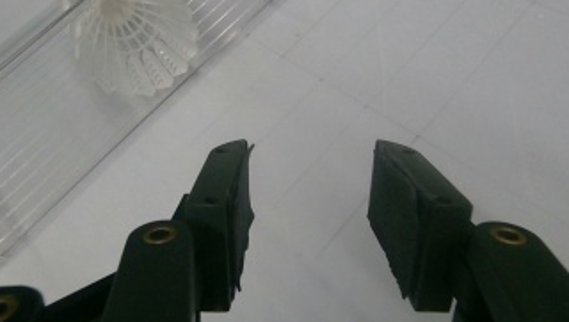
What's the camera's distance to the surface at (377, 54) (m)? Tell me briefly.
0.212 m from the camera.

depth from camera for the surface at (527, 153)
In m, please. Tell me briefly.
0.171 m.

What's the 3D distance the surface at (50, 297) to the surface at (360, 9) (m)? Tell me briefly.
0.226 m

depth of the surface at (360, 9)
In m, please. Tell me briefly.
Maybe 0.229 m.

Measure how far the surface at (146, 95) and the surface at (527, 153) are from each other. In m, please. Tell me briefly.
About 0.202 m apart.

